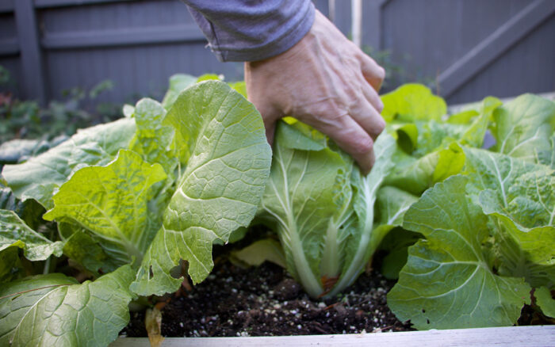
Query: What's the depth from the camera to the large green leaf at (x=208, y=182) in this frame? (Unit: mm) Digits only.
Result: 545
